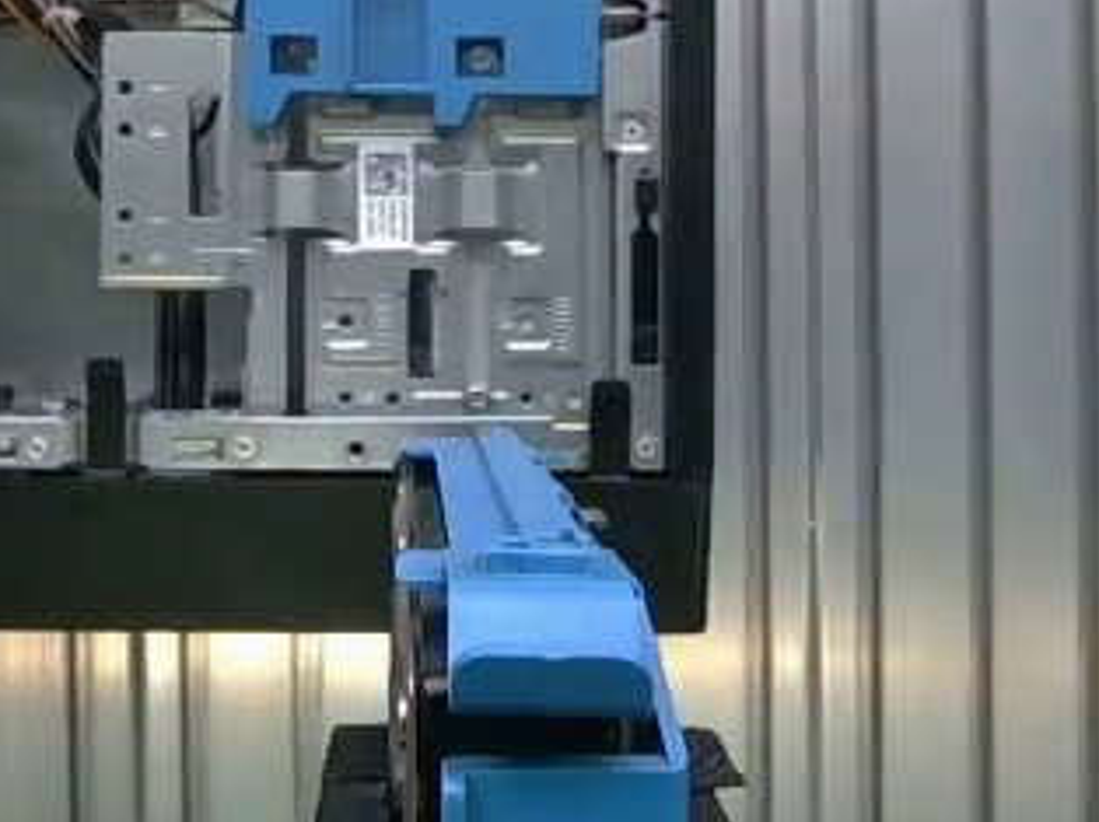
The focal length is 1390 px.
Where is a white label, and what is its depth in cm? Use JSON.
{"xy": [383, 162], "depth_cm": 32.6}
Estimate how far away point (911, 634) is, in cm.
49.2
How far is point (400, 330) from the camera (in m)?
0.326
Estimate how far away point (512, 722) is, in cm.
11.7
